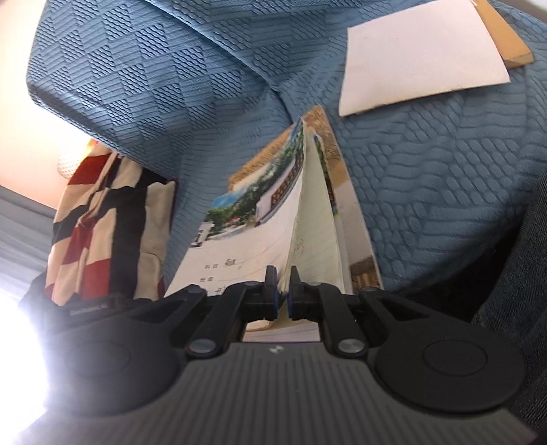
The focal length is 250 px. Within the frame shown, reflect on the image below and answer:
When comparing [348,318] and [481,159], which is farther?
[481,159]

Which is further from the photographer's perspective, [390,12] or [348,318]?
[390,12]

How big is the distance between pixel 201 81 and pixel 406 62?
36.0 cm

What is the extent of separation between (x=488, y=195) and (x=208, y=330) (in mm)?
199

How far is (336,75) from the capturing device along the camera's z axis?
1.018 feet

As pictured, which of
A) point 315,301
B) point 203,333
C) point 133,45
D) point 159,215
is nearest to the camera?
point 203,333

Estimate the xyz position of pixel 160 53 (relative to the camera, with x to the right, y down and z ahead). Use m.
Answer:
(-0.211, -0.287, 0.352)

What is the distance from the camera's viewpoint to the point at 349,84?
0.884ft

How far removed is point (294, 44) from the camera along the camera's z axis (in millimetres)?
354

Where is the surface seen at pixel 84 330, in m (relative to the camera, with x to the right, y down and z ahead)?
(-0.055, 0.033, 0.050)

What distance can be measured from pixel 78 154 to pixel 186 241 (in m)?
1.854

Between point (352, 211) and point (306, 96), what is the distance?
216 mm

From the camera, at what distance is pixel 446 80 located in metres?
0.174

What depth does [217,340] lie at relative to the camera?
0.059 m

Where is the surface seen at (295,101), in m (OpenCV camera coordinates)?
(0.027, -0.172, 0.363)

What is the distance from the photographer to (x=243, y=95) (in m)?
0.445

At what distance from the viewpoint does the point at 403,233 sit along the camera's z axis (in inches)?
7.30

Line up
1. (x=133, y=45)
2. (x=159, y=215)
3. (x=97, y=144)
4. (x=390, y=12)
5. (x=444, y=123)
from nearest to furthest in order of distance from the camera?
(x=444, y=123), (x=390, y=12), (x=133, y=45), (x=159, y=215), (x=97, y=144)

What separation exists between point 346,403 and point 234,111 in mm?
512

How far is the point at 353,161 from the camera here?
24.7 centimetres

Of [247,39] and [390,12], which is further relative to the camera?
[247,39]

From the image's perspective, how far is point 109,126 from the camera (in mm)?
462

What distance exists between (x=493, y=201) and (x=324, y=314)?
164 millimetres
